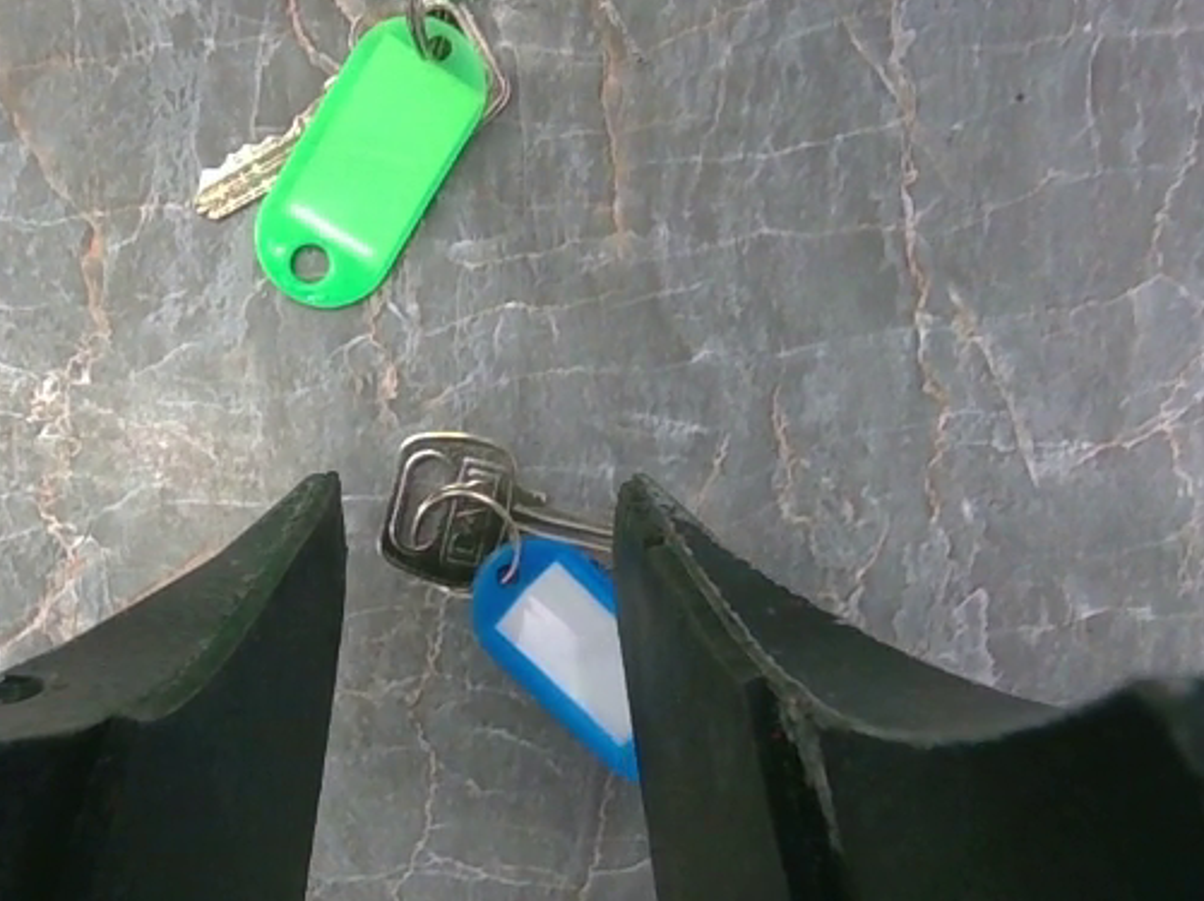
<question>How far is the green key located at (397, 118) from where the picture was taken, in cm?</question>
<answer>15.9 centimetres.</answer>
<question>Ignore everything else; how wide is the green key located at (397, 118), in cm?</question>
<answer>2.1 centimetres.</answer>
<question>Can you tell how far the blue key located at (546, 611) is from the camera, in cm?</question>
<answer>16.9 centimetres.</answer>
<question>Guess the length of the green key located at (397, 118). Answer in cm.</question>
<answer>5.0 centimetres.</answer>
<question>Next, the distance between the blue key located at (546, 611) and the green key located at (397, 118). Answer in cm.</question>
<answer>8.2 centimetres.</answer>
